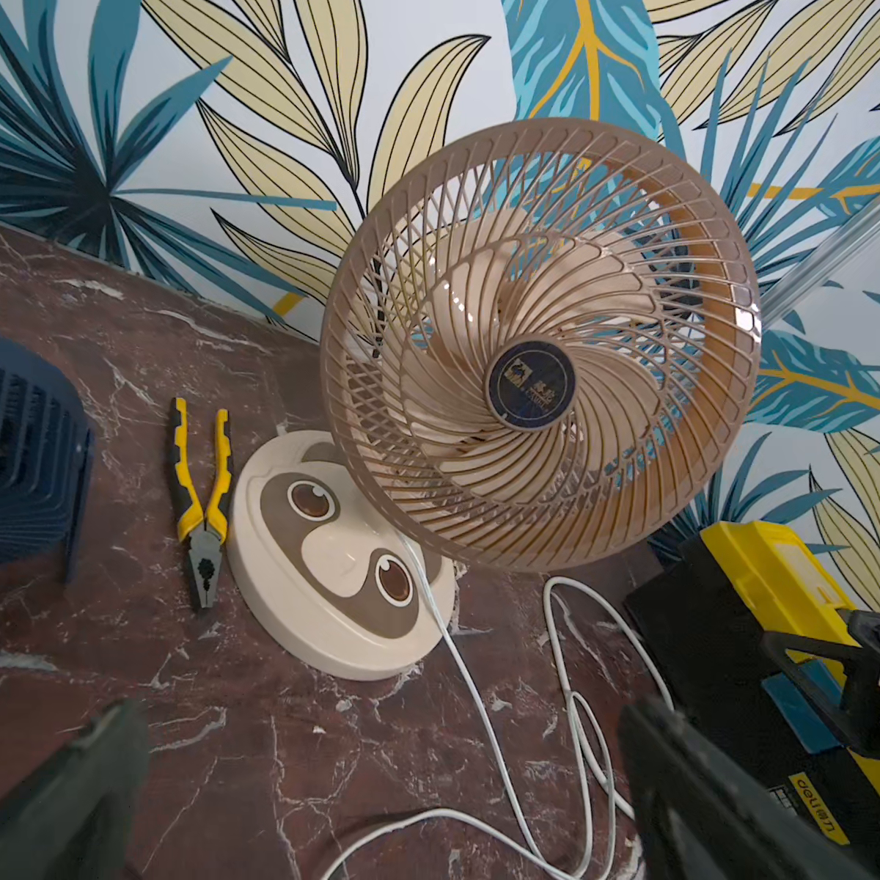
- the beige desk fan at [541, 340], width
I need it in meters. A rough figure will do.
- Around 0.23 meters
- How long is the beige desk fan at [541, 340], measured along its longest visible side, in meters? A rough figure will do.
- Around 0.36 meters
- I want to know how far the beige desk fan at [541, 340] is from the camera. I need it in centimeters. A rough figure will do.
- Around 29 centimeters
